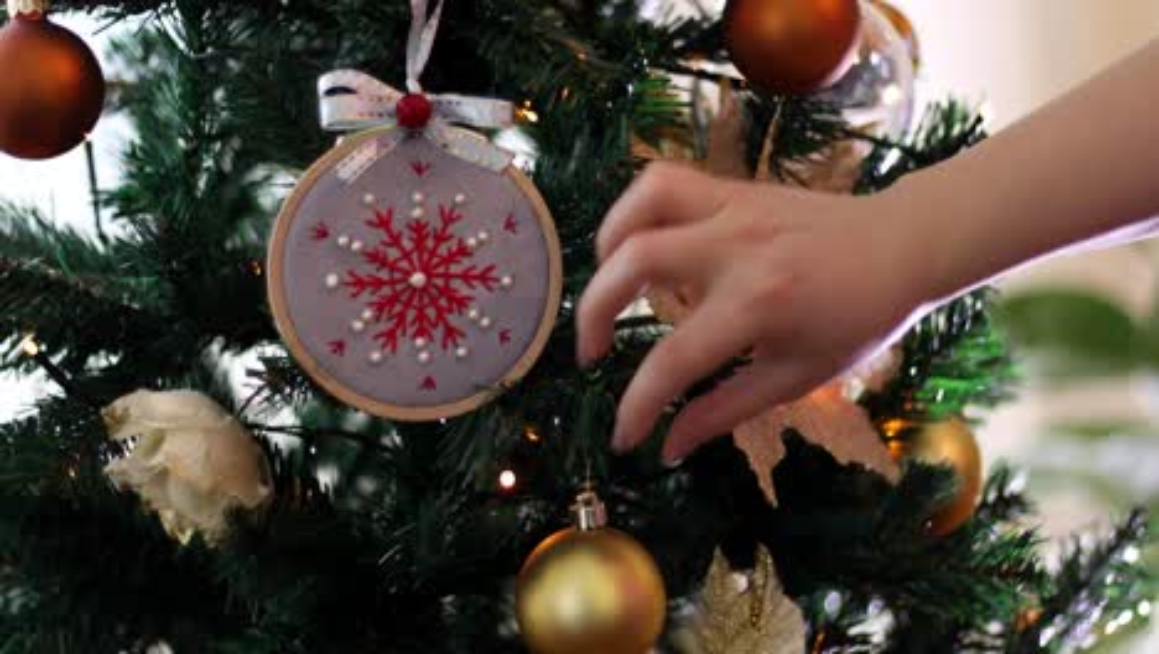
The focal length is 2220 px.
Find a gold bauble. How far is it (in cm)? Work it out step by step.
Position in the image: (954, 457)
Edges: (932, 424), (964, 521)
Apparent span = √((964 − 932)² + (521 − 424)²) = 102 px
True span ≈ 4.8 cm
Distance = focal length × true span ÷ apparent span = 2220 × 4.8 ÷ 102 = 104.5 cm
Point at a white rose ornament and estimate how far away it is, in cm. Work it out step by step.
Position in the image: (186, 462)
Edges: (110, 405), (256, 509)
Apparent span = √((256 − 110)² + (509 − 405)²) = 179 px
True span ≈ 7.0 cm
Distance = focal length × true span ÷ apparent span = 2220 × 7.0 ÷ 179 = 86.8 cm
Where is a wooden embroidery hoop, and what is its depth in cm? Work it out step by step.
Position in the image: (380, 402)
Edges: (268, 258), (548, 338)
Apparent span = √((548 − 268)² + (338 − 258)²) = 291 px
True span ≈ 11.1 cm
Distance = focal length × true span ÷ apparent span = 2220 × 11.1 ÷ 291 = 84.7 cm
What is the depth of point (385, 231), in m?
0.87
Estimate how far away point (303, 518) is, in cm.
88.1
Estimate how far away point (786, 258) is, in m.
0.64
